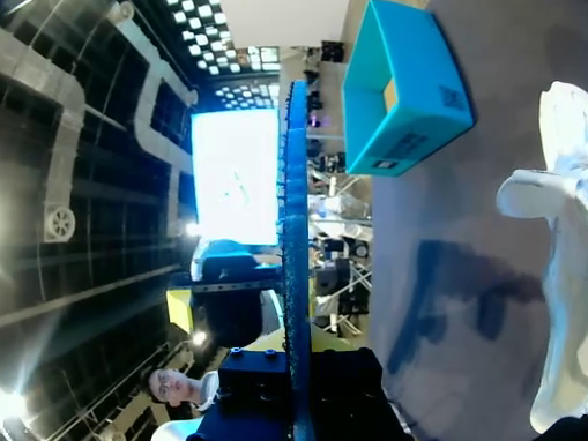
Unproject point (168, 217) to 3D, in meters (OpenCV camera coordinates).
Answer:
(-2.991, -0.106, 5.245)

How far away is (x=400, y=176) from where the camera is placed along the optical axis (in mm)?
607

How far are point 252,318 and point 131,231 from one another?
5.071m

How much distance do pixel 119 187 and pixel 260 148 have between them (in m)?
3.823

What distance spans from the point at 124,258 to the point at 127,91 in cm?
336.2

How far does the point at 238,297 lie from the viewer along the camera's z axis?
0.261 metres

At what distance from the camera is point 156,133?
4.638 m

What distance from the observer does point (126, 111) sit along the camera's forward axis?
3654 mm

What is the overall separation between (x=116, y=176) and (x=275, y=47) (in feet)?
16.216

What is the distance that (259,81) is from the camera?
5.756 meters

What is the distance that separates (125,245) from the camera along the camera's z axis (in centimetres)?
399.0

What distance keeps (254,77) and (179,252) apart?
4.973m

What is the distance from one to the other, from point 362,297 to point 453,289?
2838 mm

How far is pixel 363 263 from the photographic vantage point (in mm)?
2933

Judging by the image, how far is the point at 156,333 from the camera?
4547mm

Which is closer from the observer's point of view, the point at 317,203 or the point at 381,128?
the point at 381,128

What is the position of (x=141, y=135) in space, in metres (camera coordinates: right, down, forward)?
(-3.218, -1.842, 4.199)

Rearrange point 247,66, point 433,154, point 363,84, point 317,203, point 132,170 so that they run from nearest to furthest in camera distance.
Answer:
point 433,154 < point 363,84 < point 317,203 < point 132,170 < point 247,66

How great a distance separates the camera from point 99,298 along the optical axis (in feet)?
10.619

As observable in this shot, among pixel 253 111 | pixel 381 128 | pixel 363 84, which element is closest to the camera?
pixel 381 128

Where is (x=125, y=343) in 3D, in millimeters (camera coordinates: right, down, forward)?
(-3481, 2421, 3606)

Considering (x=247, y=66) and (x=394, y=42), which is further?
(x=247, y=66)

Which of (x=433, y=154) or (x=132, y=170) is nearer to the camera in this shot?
(x=433, y=154)
